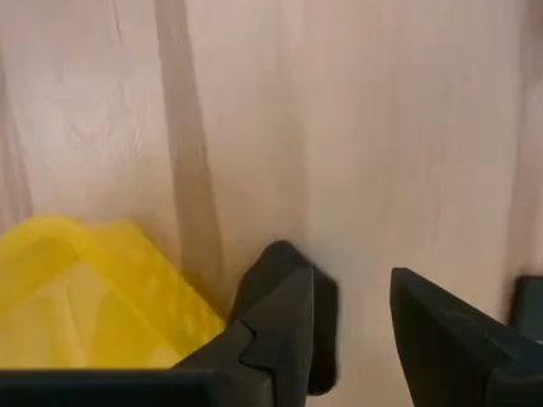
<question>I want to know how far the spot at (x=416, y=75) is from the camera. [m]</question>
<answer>0.135 meters</answer>
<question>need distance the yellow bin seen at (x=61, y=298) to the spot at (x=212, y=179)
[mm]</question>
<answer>65 millimeters</answer>
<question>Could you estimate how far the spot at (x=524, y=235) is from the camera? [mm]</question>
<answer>151 millimeters</answer>
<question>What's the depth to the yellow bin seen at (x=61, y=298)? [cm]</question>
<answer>14.5 centimeters</answer>
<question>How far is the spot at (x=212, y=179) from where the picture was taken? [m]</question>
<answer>0.140 meters</answer>
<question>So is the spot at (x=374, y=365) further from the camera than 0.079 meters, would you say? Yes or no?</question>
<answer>yes</answer>
